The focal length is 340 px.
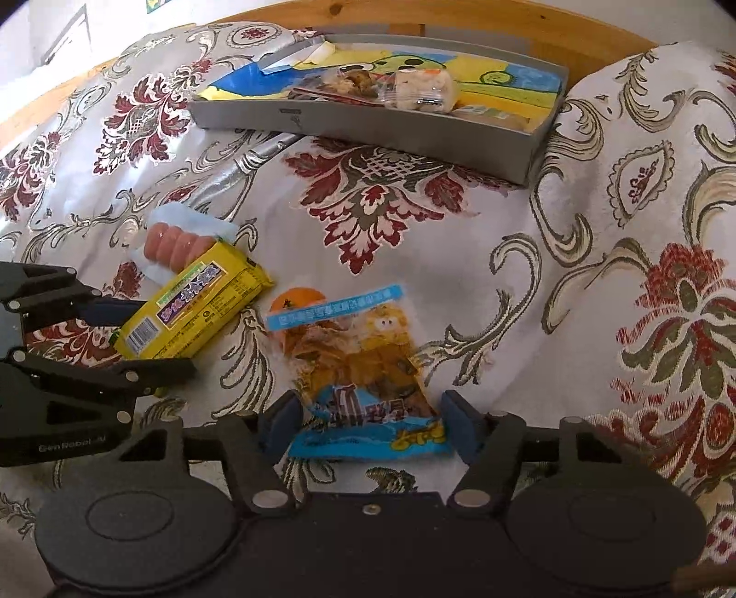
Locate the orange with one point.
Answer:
(294,297)

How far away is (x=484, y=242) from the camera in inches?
6.78

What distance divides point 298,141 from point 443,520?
0.921ft

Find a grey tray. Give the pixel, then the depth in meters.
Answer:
(368, 124), 0.212 meters

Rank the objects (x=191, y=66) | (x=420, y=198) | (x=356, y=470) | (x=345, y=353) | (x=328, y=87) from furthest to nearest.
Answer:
(x=191, y=66)
(x=328, y=87)
(x=420, y=198)
(x=345, y=353)
(x=356, y=470)

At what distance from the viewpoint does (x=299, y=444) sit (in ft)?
0.443

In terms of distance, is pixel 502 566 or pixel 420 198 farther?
pixel 420 198

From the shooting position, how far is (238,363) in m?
0.180

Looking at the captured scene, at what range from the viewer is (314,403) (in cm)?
14.6

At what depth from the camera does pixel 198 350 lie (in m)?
0.187

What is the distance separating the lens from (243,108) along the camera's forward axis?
0.843ft

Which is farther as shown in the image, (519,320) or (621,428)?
(519,320)

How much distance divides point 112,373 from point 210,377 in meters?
0.058

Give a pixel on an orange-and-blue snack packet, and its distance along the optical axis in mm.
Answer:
(363, 359), 157 mm

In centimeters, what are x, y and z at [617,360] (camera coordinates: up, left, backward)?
(-1.6, -9.0, -10.3)

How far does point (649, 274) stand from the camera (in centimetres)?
10.8

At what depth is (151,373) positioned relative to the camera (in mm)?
154

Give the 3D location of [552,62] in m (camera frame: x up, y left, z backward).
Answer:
(0.305, -0.216, -0.285)

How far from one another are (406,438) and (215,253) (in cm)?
17.2

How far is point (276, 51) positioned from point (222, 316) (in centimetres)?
39.1
